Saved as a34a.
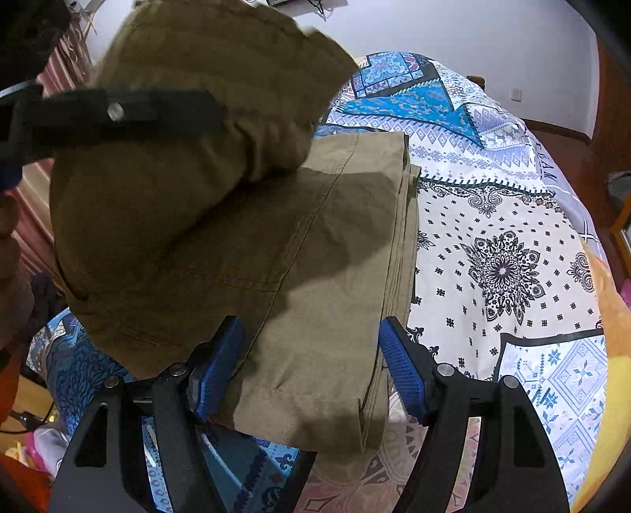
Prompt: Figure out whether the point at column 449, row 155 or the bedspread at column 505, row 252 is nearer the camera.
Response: the bedspread at column 505, row 252

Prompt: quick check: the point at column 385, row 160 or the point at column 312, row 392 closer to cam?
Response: the point at column 312, row 392

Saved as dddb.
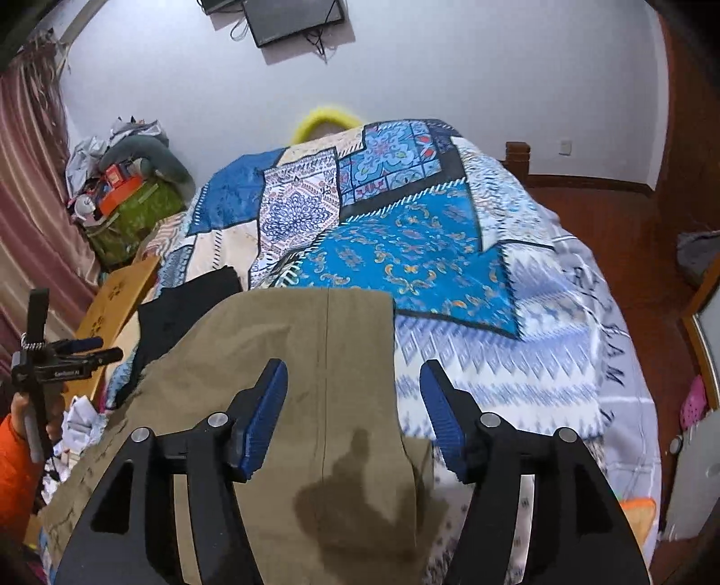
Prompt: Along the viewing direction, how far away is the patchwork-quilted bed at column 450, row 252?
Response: 326 millimetres

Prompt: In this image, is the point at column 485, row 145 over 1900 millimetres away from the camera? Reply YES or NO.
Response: NO

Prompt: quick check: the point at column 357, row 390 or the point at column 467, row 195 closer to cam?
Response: the point at column 357, row 390

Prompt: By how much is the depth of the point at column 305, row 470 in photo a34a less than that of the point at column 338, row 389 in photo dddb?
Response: 144 millimetres

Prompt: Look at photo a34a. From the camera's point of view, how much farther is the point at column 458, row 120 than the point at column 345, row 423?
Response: 253 millimetres

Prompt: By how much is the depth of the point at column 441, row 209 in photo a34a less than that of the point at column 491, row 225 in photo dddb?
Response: 81 millimetres

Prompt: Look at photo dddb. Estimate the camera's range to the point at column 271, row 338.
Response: 231 millimetres

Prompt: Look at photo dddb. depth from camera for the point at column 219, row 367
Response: 208 millimetres

